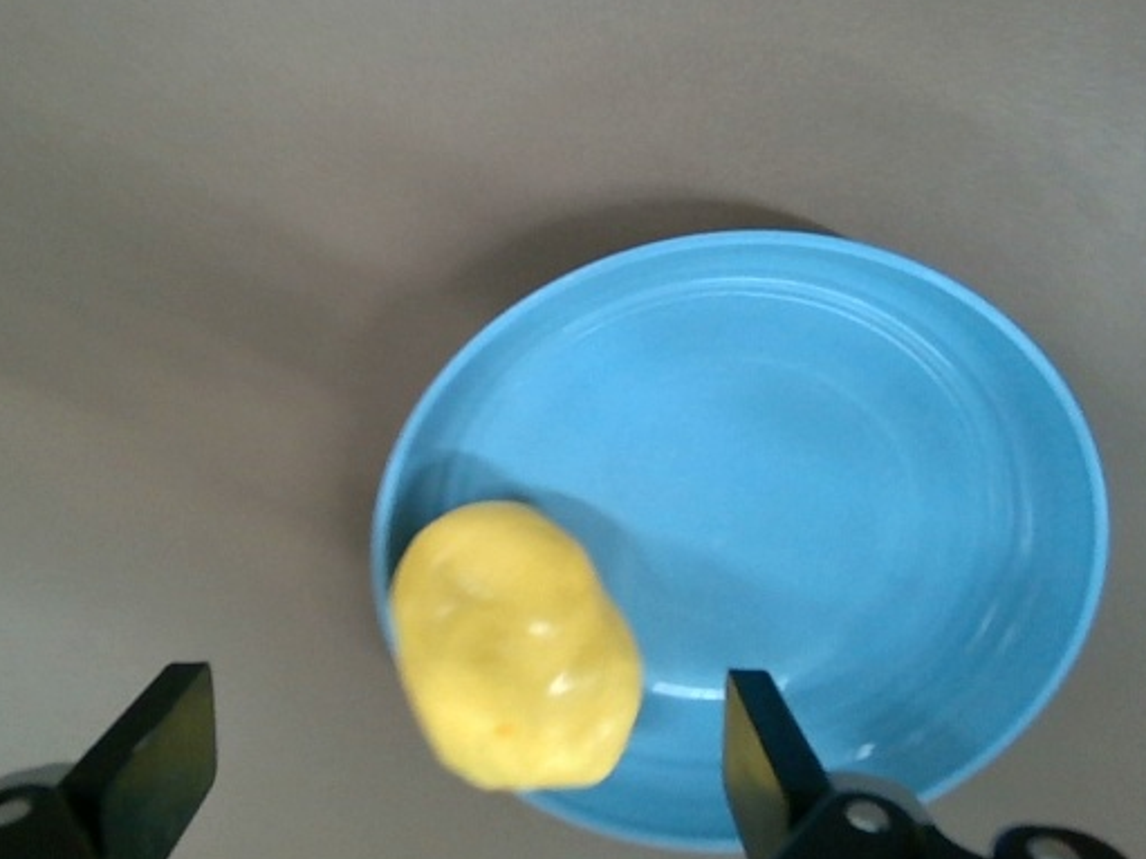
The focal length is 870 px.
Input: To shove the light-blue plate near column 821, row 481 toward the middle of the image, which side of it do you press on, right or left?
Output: right
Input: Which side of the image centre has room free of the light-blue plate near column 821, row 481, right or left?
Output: left
